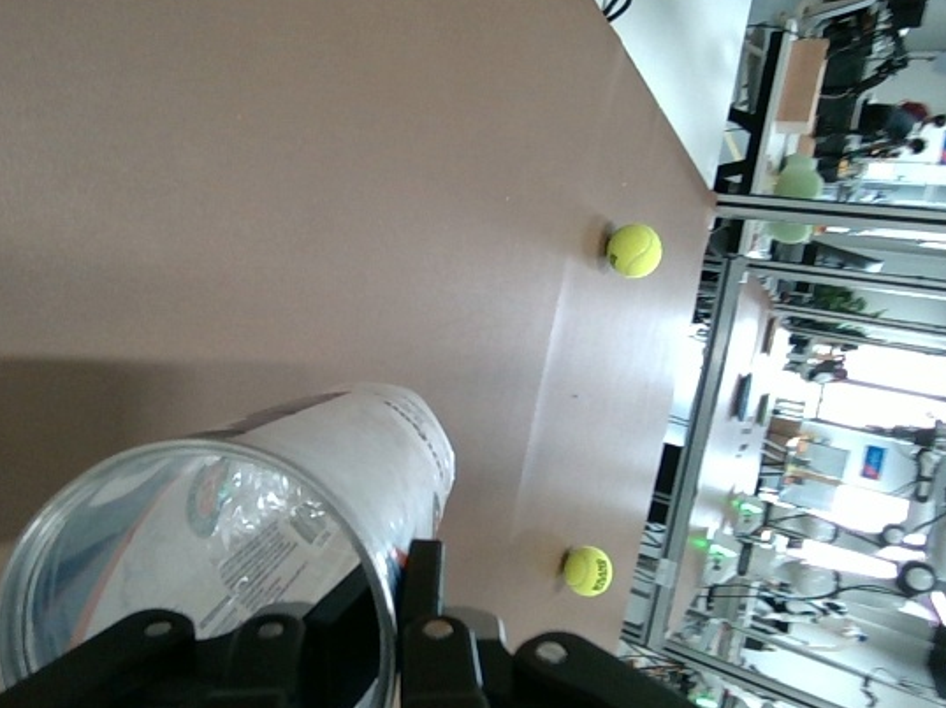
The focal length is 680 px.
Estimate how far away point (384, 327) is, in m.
0.48
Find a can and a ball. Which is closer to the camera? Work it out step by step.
Can: at (227, 522), depth ≈ 21.1 cm
Ball: at (633, 246), depth ≈ 84.4 cm
Comparison: 21.1 < 84.4
Answer: can
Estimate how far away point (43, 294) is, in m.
0.27
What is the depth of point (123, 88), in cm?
28.3
